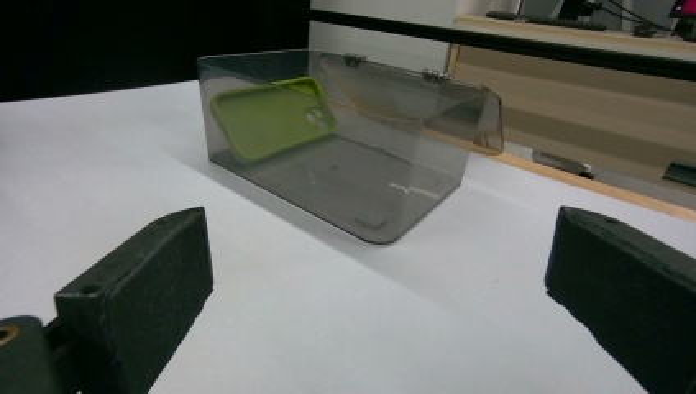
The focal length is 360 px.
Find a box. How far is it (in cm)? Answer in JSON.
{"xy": [348, 132], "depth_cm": 24.2}
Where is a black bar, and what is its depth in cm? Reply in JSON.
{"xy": [654, 66], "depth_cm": 85.0}
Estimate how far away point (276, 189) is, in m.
0.315
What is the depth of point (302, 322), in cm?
20.3
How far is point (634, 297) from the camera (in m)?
0.067
